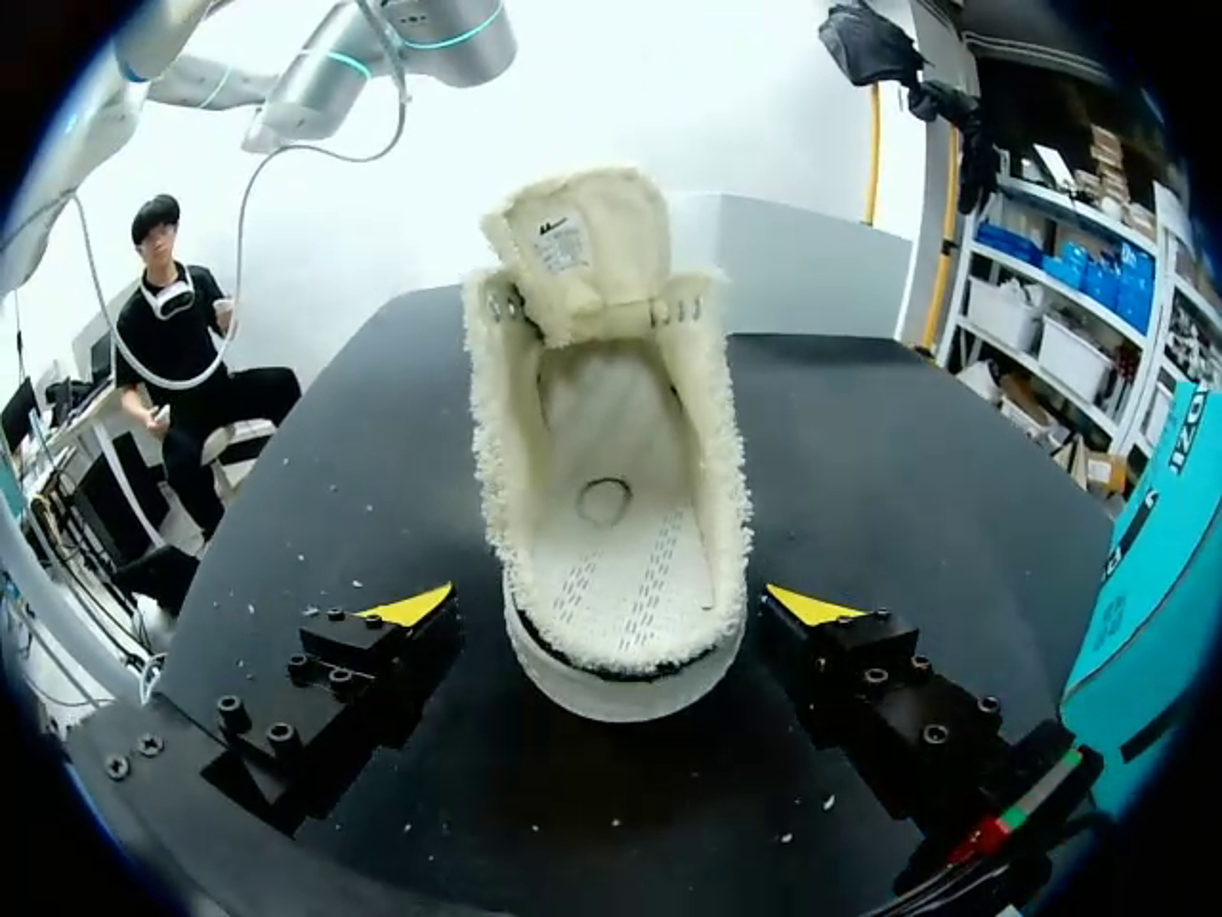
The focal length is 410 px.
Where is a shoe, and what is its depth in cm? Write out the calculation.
Location: (617, 574)
Endpoints: (478, 468), (735, 427)
Size in the image = sqrt((735 - 478)^2 + (468 - 427)^2) = 260 px
Real size: about 7.6 cm
Depth = focal length * real size / size in the image = 410 * 7.6 / 260 = 12.0 cm
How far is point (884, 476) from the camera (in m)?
0.196
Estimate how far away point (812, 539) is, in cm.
16.0
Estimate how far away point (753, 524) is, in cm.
16.9
